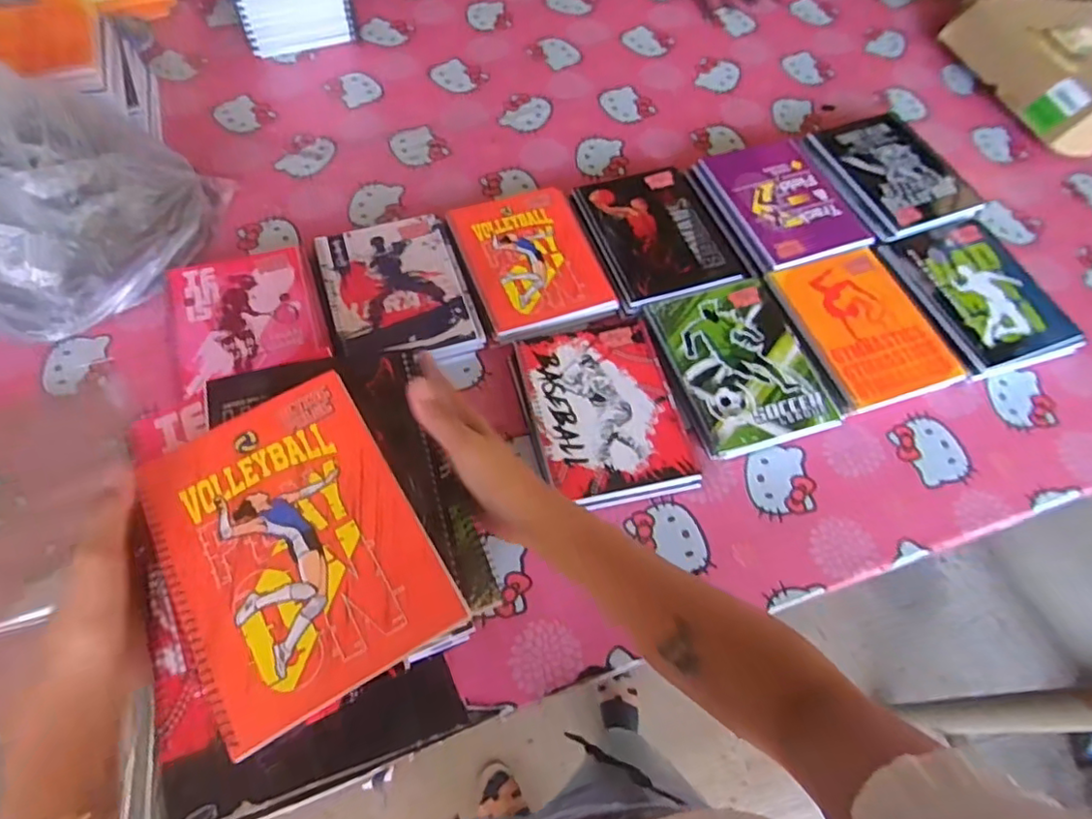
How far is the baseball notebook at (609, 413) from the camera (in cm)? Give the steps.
Opposite edges: (588, 330), (628, 500)
Actual size ≈ 18.5 cm
Apparent size = √((628 − 588)² + (500 − 330)²) = 175 px
Focal length ≈ 610 px
Depth = focal length × actual size / apparent size = 610 × 18.5 / 175 = 64.5 cm
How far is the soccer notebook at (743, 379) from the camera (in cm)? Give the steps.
Opposite edges: (708, 290), (779, 442)
Actual size ≈ 18.7 cm
Apparent size = √((779 − 708)² + (442 − 290)²) = 168 px
Depth = focal length × actual size / apparent size = 610 × 18.7 / 168 = 67.9 cm
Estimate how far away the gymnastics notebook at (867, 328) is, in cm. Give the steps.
Opposite edges: (768, 276), (967, 374)
Actual size ≈ 25.8 cm
Apparent size = √((967 − 768)² + (374 − 276)²) = 222 px
Depth = focal length × actual size / apparent size = 610 × 25.8 / 222 = 70.9 cm
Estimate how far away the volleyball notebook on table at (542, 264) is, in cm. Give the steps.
Opposite edges: (505, 197), (561, 327)
Actual size ≈ 17.0 cm
Apparent size = √((561 − 505)² + (327 − 197)²) = 142 px
Depth = focal length × actual size / apparent size = 610 × 17.0 / 142 = 73.0 cm
